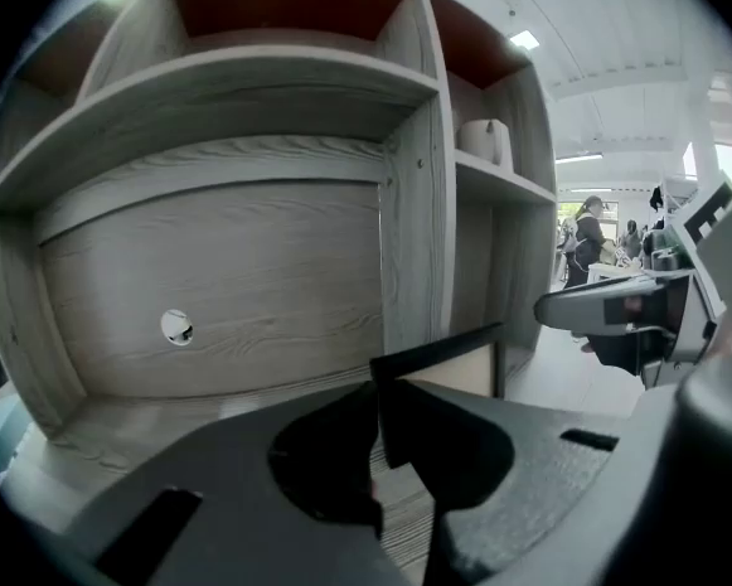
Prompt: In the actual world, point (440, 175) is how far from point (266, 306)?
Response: ~245 mm.

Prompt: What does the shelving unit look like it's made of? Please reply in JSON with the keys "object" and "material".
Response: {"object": "shelving unit", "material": "wood or wood-effect board"}

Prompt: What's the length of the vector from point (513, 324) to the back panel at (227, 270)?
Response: ~487 mm.

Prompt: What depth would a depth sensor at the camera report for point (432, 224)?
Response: ~157 mm.

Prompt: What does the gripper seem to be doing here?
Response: It seems to be handling a dark-edged frame-like object at a shelving unit.

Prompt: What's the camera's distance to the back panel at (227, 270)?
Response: ~209 mm.

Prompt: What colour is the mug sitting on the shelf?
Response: The mug is white or off-white.

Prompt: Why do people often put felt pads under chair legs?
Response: Felt pads help keep the chair from scratching the floor and make it quieter to move.

